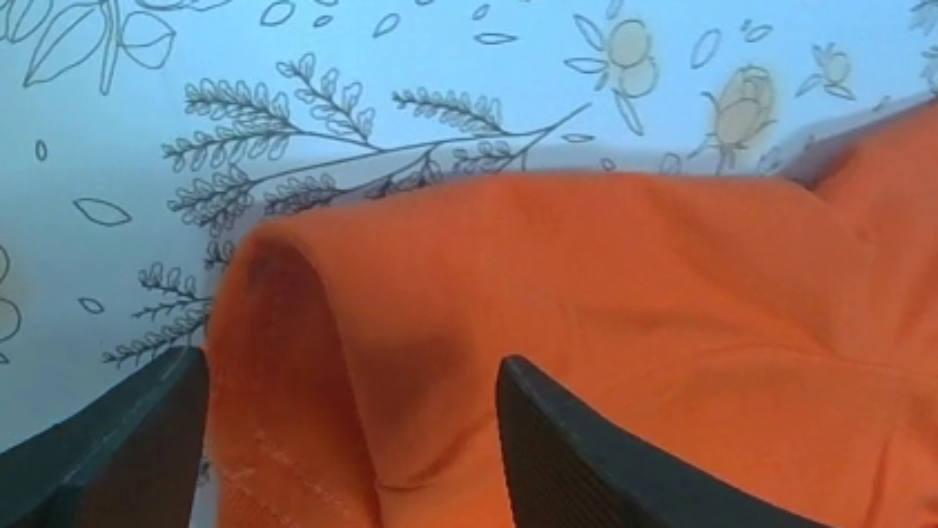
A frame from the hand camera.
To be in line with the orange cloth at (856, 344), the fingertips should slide 0.131m right.
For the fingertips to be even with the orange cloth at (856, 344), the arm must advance 0.046m.
